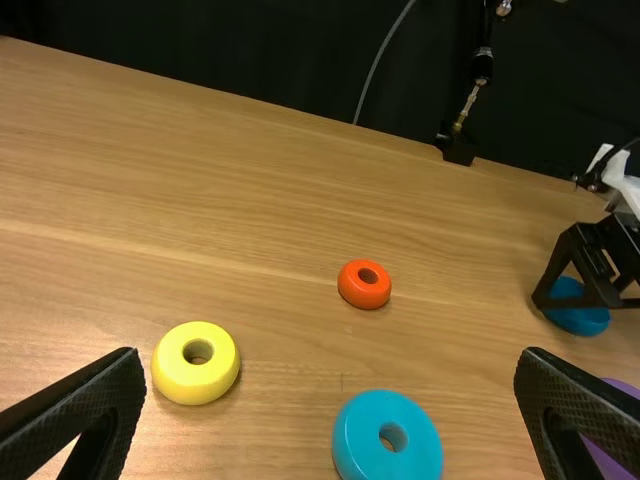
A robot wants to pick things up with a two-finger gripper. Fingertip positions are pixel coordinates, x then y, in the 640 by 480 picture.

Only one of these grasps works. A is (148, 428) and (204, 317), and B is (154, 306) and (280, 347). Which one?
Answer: A

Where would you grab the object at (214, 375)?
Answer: [[132, 369], [255, 372]]

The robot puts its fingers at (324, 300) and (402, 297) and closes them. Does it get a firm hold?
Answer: Yes

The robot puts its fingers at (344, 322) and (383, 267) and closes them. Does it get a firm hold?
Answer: Yes

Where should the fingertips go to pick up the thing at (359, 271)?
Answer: [[326, 272], [398, 307]]

